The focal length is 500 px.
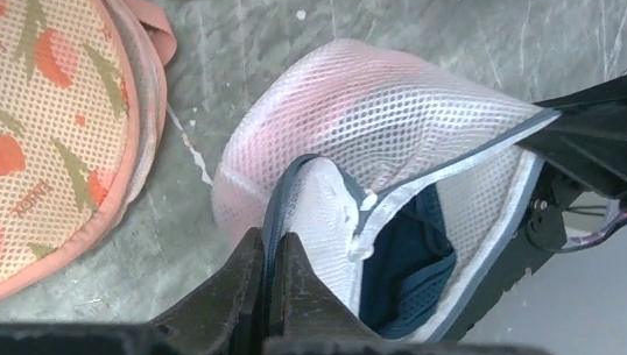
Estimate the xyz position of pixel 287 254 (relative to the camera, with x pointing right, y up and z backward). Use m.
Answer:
(-0.006, -0.018, -0.115)

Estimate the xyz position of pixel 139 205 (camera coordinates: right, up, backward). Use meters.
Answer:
(-0.111, -0.018, -0.318)

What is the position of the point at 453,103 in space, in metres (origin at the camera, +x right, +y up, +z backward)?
(0.072, 0.038, -0.260)

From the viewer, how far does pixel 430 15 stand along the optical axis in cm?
42.4

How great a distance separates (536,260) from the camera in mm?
538

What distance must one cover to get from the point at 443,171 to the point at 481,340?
1.052 feet

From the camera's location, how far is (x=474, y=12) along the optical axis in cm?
45.1

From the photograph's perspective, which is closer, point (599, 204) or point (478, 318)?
point (478, 318)

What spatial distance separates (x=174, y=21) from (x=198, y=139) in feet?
0.250

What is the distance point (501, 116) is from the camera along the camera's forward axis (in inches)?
10.66

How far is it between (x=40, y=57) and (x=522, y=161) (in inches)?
10.97

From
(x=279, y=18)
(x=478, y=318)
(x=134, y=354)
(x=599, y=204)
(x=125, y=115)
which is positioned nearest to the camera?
(x=134, y=354)

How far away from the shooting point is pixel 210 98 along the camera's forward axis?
33.3cm

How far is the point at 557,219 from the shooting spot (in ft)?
1.778

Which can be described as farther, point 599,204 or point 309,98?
point 599,204

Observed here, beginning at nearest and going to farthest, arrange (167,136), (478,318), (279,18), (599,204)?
(167,136) → (279,18) → (478,318) → (599,204)

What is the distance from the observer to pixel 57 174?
0.264 metres

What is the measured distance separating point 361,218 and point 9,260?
0.567 ft

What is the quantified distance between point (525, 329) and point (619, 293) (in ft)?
0.621

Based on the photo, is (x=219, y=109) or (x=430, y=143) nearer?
(x=430, y=143)

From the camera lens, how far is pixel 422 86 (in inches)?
10.21

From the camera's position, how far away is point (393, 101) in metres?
0.248

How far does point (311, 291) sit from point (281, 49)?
0.286m
